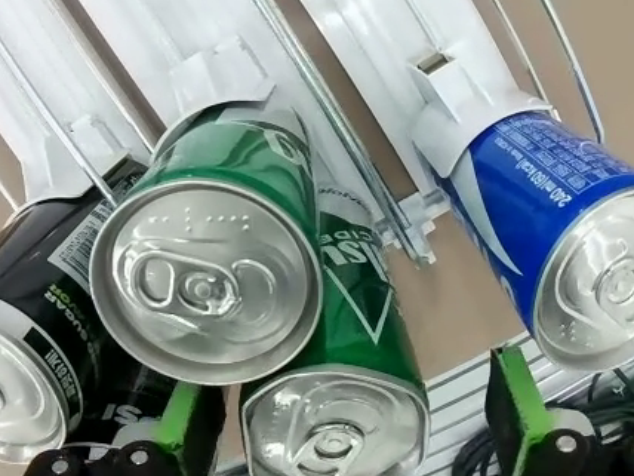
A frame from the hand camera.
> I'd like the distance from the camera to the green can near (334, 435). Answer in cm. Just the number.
13.0
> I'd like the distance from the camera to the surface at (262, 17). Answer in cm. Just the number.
21.2
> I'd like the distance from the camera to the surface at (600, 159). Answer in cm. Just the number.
12.4
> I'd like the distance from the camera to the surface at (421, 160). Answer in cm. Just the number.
23.6
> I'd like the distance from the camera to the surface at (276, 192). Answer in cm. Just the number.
11.1
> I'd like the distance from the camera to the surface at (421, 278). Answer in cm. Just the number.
27.8
